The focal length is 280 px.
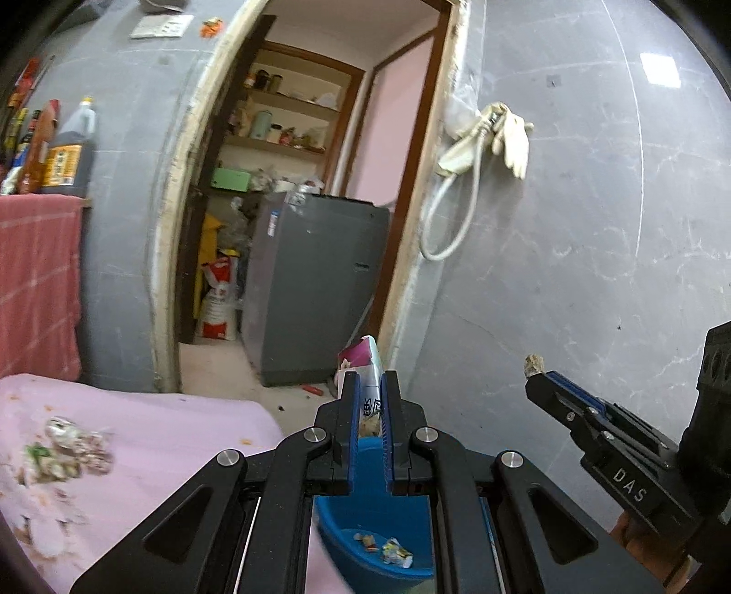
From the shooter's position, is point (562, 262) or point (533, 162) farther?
point (533, 162)

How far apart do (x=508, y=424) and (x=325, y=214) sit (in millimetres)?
967

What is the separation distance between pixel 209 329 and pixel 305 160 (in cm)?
133.2

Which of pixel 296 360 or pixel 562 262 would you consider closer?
pixel 562 262

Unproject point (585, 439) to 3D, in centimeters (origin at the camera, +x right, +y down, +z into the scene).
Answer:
(10.3, 6.2, 9.1)

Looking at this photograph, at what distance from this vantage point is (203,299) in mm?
1417

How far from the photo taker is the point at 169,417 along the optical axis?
0.24 metres

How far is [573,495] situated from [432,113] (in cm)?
119.5

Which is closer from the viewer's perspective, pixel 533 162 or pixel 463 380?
pixel 533 162

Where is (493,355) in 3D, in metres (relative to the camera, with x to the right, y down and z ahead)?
(0.349, 0.131, 0.712)

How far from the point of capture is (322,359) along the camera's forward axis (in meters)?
1.27

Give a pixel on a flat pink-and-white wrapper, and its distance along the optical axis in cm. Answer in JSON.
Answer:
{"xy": [362, 365], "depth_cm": 12.5}

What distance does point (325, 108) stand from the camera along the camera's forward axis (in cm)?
163.8

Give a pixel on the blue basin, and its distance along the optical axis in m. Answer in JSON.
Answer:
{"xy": [365, 538], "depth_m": 0.437}

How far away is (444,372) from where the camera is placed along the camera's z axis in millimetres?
867

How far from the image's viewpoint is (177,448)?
20.6 centimetres

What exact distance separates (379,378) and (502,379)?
2.239ft

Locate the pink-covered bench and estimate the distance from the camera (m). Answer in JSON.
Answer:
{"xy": [182, 425], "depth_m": 0.240}

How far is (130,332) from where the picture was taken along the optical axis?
52.3 centimetres

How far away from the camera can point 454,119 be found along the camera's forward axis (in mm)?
685
